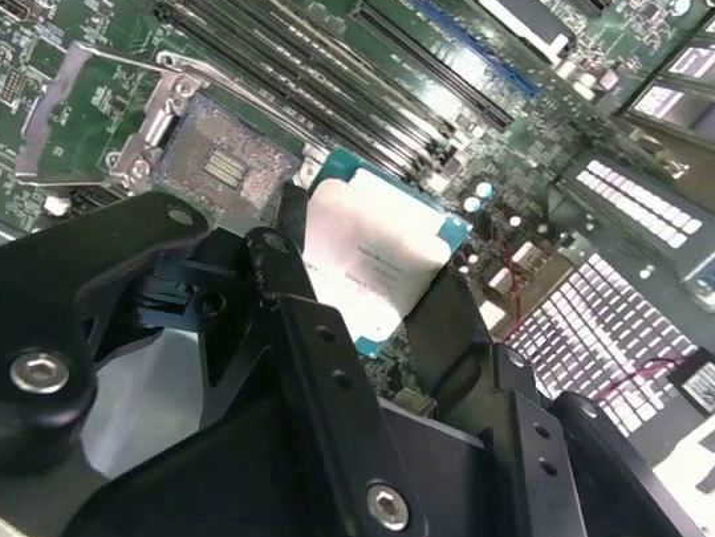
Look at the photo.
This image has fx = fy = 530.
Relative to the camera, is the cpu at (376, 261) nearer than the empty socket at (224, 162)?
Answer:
yes
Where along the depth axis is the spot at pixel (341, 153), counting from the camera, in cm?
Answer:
13.7 cm
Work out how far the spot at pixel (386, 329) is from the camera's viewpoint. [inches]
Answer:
6.2 in
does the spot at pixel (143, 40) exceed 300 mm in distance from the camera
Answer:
no
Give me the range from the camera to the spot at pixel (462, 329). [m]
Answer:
0.131 m
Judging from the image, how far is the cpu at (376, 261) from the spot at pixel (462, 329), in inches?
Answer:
1.3 in
